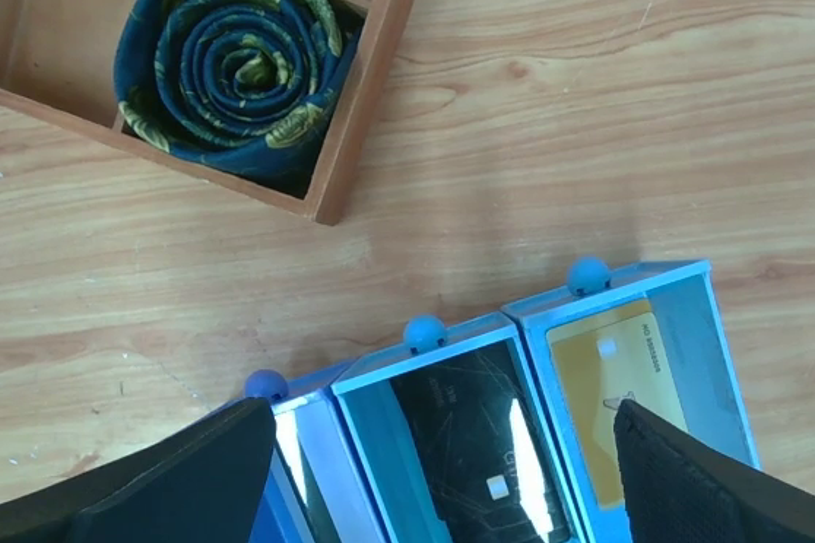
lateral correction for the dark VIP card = right 16 mm
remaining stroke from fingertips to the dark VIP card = 74 mm
